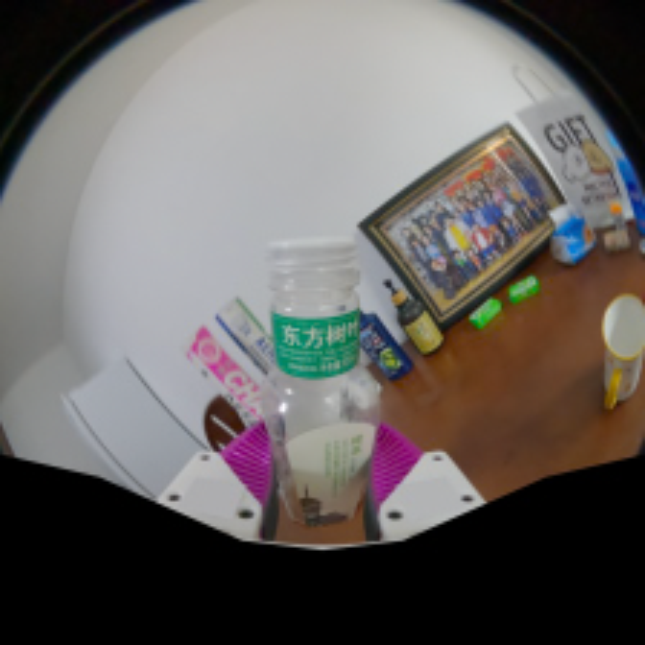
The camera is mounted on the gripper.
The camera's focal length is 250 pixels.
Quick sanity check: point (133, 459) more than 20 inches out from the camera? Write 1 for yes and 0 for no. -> 1
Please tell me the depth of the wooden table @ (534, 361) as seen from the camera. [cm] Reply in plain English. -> The depth of the wooden table @ (534, 361) is 29.2 centimetres.
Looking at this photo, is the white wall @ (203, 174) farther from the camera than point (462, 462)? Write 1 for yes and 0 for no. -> 1
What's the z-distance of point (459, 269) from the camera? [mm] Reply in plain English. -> In this image, the depth of point (459, 269) is roughly 548 millimetres.
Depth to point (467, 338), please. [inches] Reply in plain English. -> The range from the camera to point (467, 338) is 19.3 inches.
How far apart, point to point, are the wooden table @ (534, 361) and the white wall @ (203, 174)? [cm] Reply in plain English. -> As the crow flies, the wooden table @ (534, 361) to the white wall @ (203, 174) is 97.7 centimetres.
